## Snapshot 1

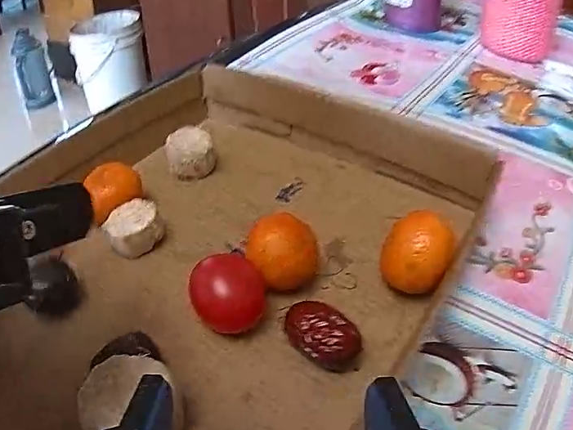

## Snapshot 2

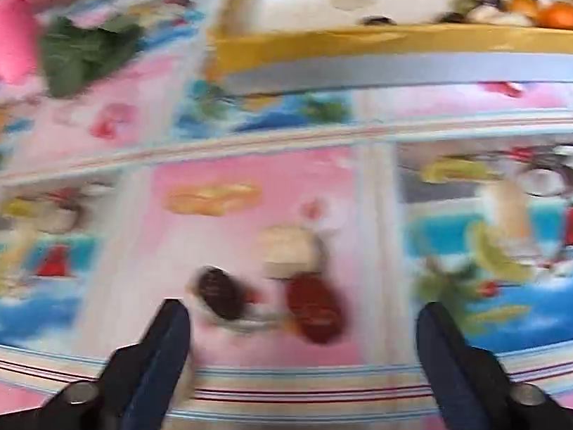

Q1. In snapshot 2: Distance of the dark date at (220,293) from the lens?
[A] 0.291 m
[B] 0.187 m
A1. B

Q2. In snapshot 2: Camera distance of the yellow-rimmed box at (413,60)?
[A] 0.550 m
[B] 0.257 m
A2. B

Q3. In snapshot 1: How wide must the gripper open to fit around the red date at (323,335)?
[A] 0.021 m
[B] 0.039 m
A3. A

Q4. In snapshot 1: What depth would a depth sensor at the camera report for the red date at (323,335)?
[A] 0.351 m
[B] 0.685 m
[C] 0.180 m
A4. C

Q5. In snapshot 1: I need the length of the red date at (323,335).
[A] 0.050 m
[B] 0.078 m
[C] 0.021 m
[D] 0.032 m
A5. D

